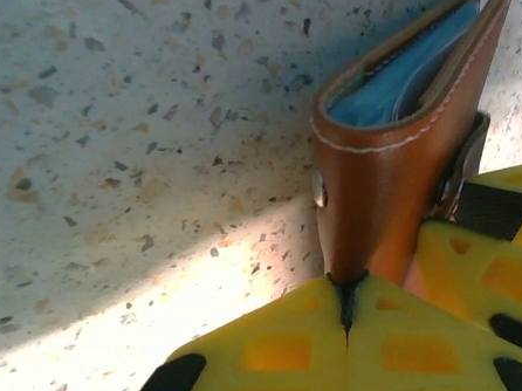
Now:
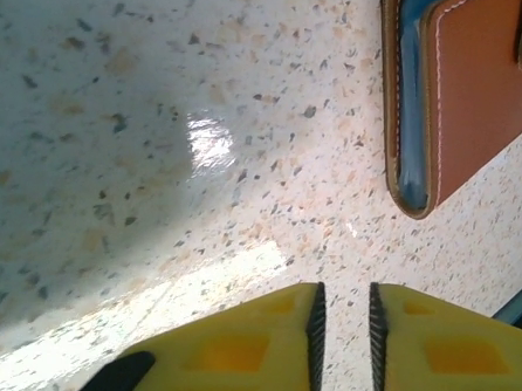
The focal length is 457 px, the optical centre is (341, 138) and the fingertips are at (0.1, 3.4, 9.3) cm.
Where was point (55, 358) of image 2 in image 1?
out of view
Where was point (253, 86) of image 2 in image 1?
[269, 191]
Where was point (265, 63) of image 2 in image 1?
[280, 170]
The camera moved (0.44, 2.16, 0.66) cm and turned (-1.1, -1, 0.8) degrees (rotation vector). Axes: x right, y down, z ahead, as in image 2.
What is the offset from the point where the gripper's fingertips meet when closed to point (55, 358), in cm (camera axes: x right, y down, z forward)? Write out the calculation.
In image 1: out of view, so can't triangulate
Depth ≈ 9.1 cm
Right of the camera = (x - centre x) * depth / focal length = (55 - 341) * 9.1 / 457 = -5.7 cm
Down from the camera = (y - centre y) * depth / focal length = (358 - 138) * 9.1 / 457 = 4.4 cm
Offset = (right, down, depth) - fingertips = (-5.7, 4.4, 9.1) - (0.1, 3.4, 9.3) = (-5.8, 1.0, -0.2) cm
Between the fingers? no
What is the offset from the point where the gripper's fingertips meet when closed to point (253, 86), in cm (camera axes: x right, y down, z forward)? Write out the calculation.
In image 1: (269, 191)
Lens distortion: small
Corrected for the turn = (269, 191) rotated by (1.1, 1, -0.8) degrees = (278, 183)
Shift in y = 183 - 86 = 97 px
Pixels from centre = 183 - 138 = 45 px
Depth = (focal length * move down - pixels from centre * move ahead) / shift = (457 * 2.16 - 45 * 0.66) / 97 = (987.12 - 29.7) / 97 = 957.42 / 97 = 9.9 cm
Right of the camera = (x - centre x) * depth / focal length = (253 - 341) * 9.9 / 457 = -1.9 cm
Down from the camera = (y - centre y) * depth / focal length = (86 - 138) * 9.9 / 457 = -1.1 cm
Offset = (right, down, depth) - fingertips = (-1.9, -1.1, 9.9) - (0.1, 3.4, 9.3) = (-2.0, -4.5, 0.6) cm
Between the fingers? no
